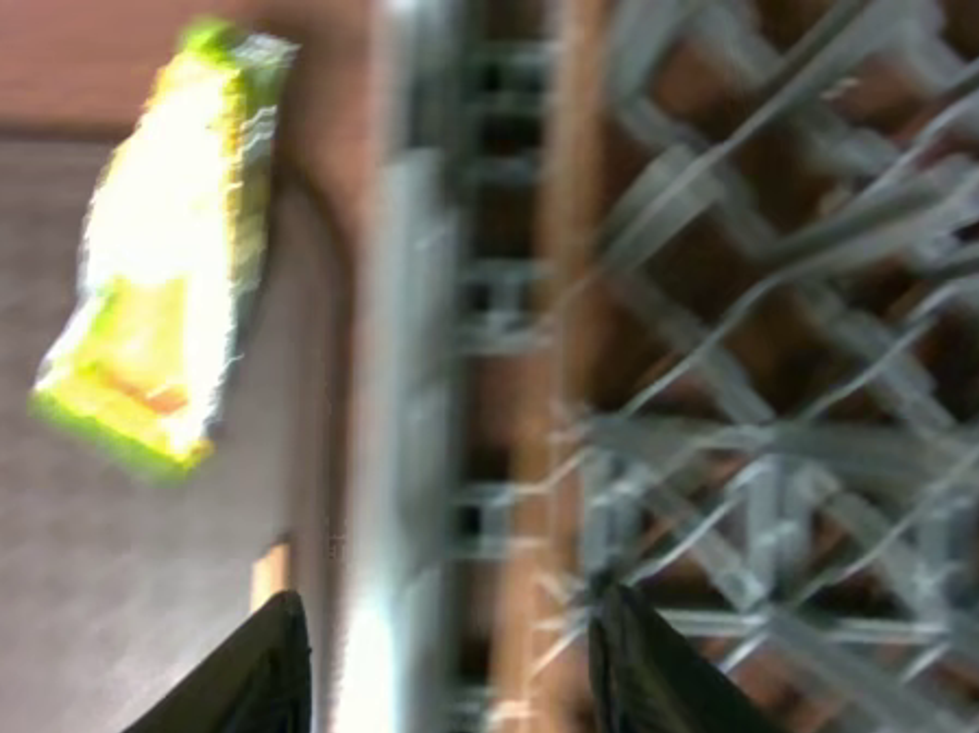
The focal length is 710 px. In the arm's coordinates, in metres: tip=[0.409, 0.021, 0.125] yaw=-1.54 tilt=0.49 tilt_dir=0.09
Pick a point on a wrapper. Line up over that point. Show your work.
Wrapper: at (142, 356)
Where the gripper would land: (452, 530)
Gap right in the picture ≈ -0.095 m
Gap up in the picture ≈ 0.052 m
Picture right, in the arm's axes = (cos(yaw), sin(yaw)) = (cos(-1.54), sin(-1.54)) = (0.031, -1.000)
Picture up, in the arm's axes = (-sin(yaw), cos(yaw)) = (1.000, 0.031)
Move = gap right × picture right + gap up × picture up = -0.095 × (0.031, -1.000) + 0.052 × (1.000, 0.031) = (0.049, 0.097) m
Goal = tip + move = (0.409, 0.021) + (0.049, 0.097) = (0.458, 0.118) m
Distance to move = √(0.049² + 0.097²) = 0.109 m
Already lined up (within 0.02 m)? 0.109 ≥ 0.02, so no
